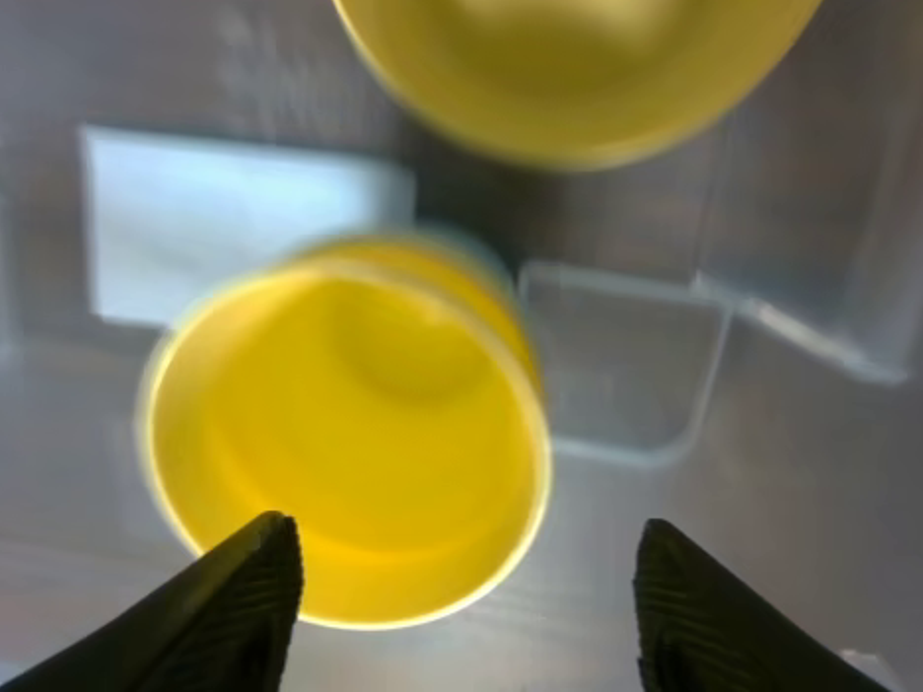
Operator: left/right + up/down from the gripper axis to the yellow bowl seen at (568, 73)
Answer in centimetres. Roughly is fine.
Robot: The in-plane displacement from the gripper axis to the yellow bowl seen at (568, 73) amounts to 3 cm right and 6 cm up.
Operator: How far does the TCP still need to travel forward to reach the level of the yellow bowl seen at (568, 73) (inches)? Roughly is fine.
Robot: Approximately 6 in.
